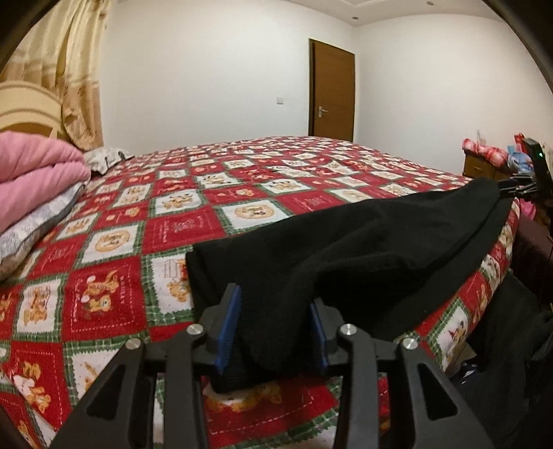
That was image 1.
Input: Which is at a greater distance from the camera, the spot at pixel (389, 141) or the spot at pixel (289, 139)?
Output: spot at pixel (389, 141)
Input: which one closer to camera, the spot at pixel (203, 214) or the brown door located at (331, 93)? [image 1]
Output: spot at pixel (203, 214)
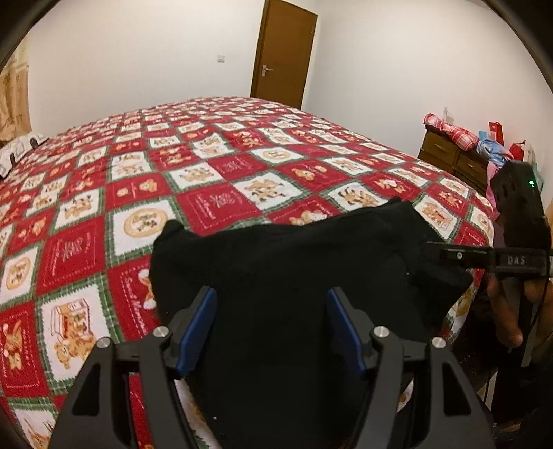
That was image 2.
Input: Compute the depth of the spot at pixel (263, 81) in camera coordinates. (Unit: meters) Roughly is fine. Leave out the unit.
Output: 2.13
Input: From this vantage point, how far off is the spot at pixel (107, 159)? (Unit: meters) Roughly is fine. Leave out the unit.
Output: 0.33
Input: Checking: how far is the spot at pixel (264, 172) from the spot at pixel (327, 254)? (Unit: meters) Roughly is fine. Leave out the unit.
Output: 0.22
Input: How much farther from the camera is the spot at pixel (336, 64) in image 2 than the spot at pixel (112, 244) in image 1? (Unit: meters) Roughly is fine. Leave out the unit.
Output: 1.78
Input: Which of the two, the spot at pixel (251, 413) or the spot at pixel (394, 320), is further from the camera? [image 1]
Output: spot at pixel (394, 320)
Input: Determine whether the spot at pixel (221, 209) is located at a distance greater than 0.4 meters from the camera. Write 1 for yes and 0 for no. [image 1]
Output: 0
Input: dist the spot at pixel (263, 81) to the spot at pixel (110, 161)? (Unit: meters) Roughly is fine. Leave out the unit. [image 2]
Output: 2.54
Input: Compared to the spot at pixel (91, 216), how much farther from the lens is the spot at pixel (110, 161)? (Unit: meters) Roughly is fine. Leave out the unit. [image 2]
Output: 0.13
